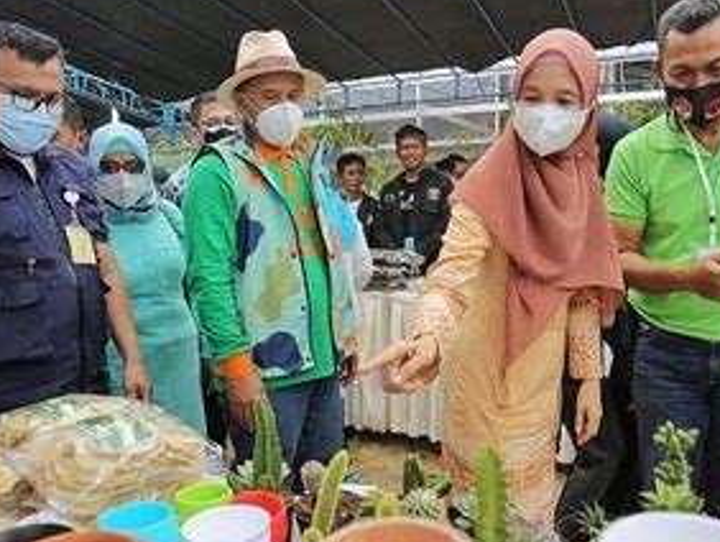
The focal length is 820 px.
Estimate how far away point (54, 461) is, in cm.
108.3
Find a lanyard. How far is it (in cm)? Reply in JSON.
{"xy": [705, 177], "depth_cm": 164.6}
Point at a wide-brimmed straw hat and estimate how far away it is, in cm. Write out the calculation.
Pixel: (266, 62)
Opposite edges: (236, 65), (317, 72)
Size in pixels = sqrt((317 - 236)**2 + (72 - 65)**2) = 81 px
Real size ~ 19.3 cm
Distance = focal length * real size / size in pixels = 820 * 19.3 / 81 = 195.4 cm
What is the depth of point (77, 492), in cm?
106.4
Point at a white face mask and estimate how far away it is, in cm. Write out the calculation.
Pixel: (547, 126)
Opposite edges: (514, 123), (583, 129)
Size in pixels = sqrt((583 - 514)**2 + (129 - 123)**2) = 69 px
Real size ~ 12.3 cm
Distance = focal length * real size / size in pixels = 820 * 12.3 / 69 = 146.2 cm
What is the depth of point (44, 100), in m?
1.59
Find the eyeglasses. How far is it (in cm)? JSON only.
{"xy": [26, 98], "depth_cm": 156.7}
